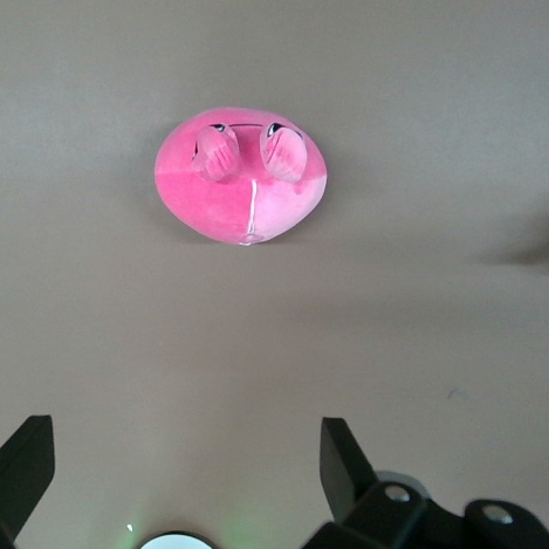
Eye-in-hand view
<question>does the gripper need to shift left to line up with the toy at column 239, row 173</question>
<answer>Nope.</answer>
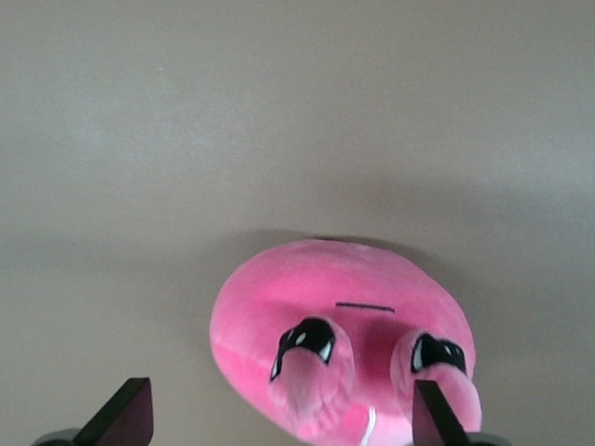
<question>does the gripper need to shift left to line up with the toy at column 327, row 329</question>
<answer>Nope.</answer>
